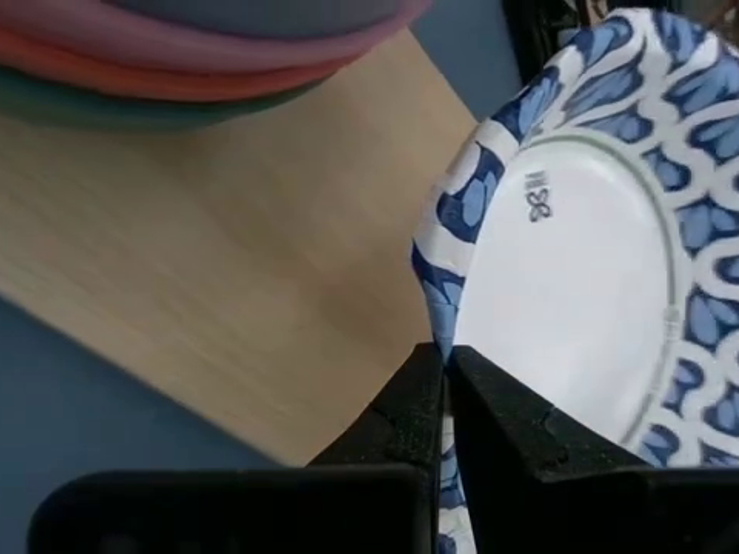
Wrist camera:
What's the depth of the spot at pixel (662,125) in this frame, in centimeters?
14.3

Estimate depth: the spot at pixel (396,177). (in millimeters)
230

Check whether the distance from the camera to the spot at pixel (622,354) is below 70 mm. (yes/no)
No

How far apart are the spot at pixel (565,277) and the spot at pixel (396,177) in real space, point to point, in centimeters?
10.6

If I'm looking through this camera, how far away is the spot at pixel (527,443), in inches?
2.5

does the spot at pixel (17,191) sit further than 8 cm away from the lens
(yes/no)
Yes

